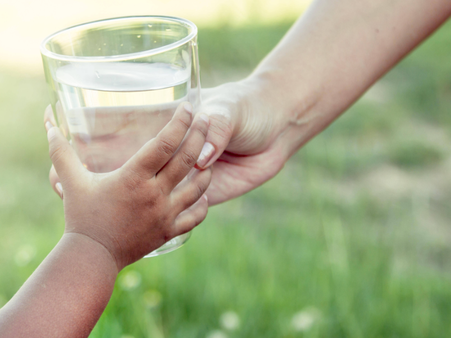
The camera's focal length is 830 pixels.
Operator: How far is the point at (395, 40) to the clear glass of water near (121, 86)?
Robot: approx. 26.7 centimeters
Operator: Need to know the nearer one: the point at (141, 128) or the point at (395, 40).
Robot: the point at (141, 128)
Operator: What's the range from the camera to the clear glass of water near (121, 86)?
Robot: approx. 45.0 centimeters
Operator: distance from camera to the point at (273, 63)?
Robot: approx. 62.3 centimeters
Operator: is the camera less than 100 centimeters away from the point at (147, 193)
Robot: yes
